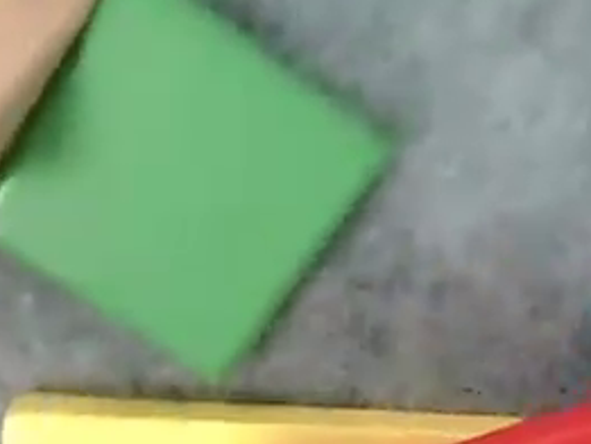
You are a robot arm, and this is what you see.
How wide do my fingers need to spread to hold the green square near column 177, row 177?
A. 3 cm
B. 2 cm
A

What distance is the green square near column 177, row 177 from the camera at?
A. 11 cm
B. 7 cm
A

